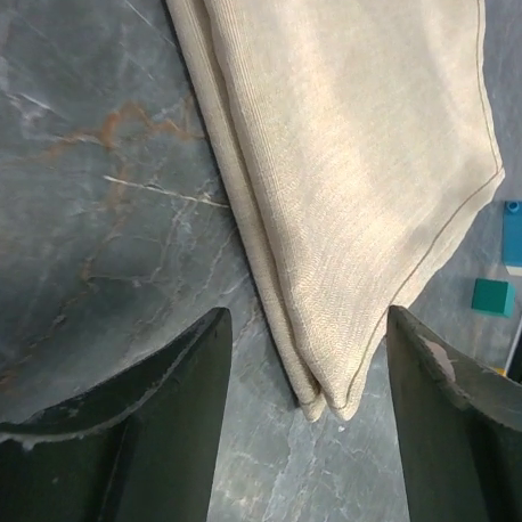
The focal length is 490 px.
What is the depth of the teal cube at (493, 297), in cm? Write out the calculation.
Real span ≈ 3.1 cm
Opposite edges: (473, 294), (513, 300)
Span in pixels = √((513 - 473)² + (300 - 294)²) = 40 px
Distance from the camera = focal length × real span / span in pixels = 490 × 3.1 / 40 = 38.0 cm
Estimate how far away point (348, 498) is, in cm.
25.8
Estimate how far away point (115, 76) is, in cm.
13.3
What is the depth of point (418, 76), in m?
0.279
